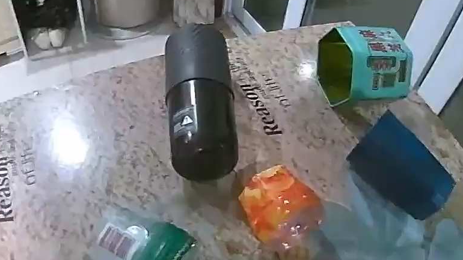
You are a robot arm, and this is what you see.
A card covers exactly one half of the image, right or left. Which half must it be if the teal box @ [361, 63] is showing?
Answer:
Left.
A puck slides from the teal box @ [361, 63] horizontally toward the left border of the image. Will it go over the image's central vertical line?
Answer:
Yes.
